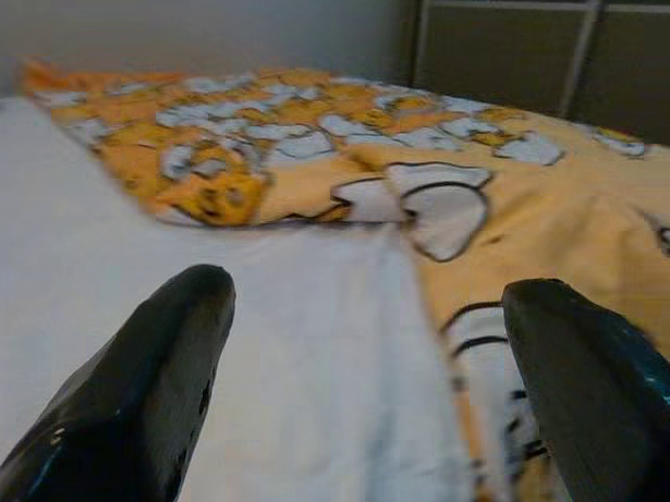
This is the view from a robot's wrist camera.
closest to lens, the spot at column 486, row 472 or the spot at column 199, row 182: spot at column 486, row 472
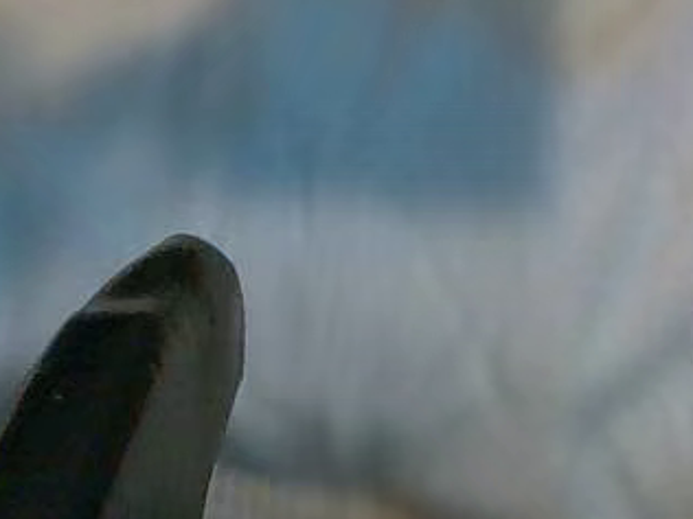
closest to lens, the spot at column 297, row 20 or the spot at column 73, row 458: spot at column 73, row 458
